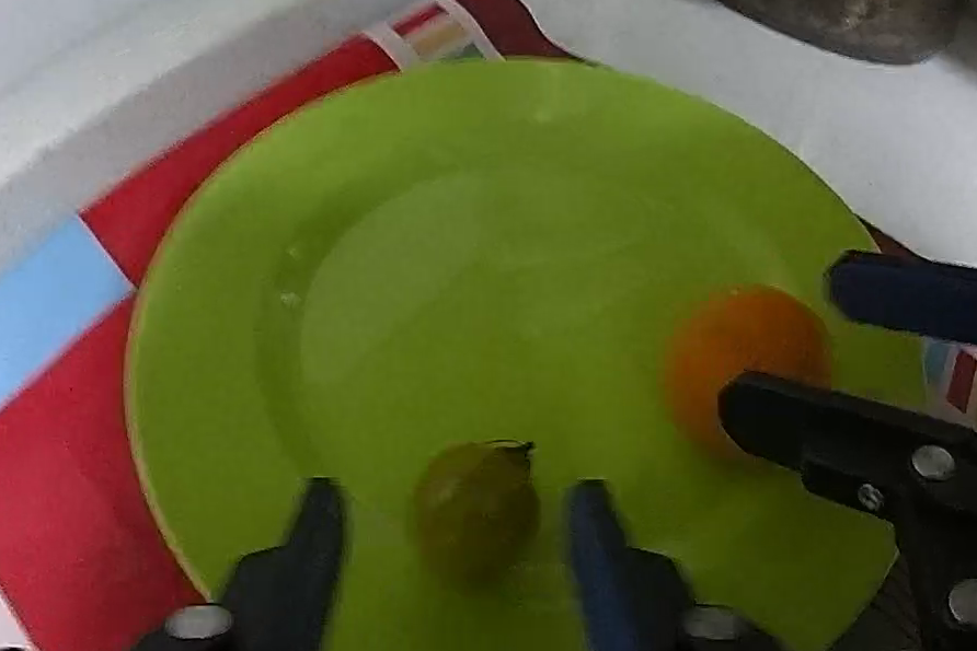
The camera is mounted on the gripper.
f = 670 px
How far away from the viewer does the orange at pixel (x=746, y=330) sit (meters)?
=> 0.152 meters or so.
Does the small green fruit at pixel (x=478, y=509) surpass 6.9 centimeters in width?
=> no
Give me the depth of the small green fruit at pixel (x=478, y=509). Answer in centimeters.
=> Looks like 13.7 centimeters.
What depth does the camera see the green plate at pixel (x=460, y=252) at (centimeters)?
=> About 20.2 centimeters from the camera.
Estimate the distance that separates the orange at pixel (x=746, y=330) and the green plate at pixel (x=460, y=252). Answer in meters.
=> ~0.088 meters
